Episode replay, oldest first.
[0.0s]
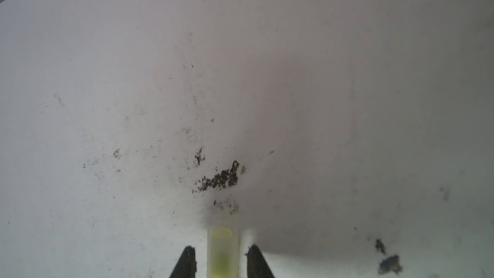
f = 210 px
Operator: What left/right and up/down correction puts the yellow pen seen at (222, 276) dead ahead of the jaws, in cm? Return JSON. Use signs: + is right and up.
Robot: {"right_cm": 0.1, "up_cm": -1.0}
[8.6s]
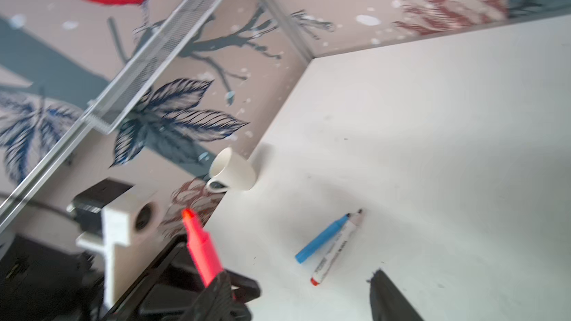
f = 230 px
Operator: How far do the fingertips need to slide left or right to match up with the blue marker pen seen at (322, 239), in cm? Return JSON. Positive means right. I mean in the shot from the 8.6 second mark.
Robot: {"right_cm": 3.7}
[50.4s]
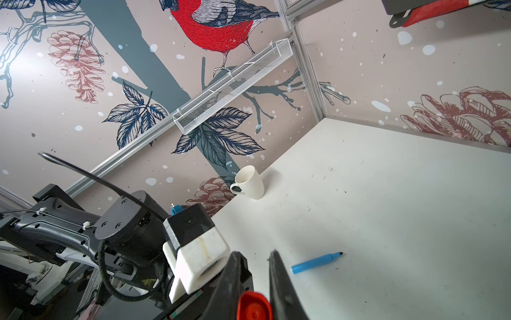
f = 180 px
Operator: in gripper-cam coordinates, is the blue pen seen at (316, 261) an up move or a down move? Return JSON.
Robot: {"value": "down"}
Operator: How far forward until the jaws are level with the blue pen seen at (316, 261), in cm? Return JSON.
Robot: {"value_cm": 20.3}
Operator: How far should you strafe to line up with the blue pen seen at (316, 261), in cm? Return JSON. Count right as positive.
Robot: {"right_cm": 13.9}
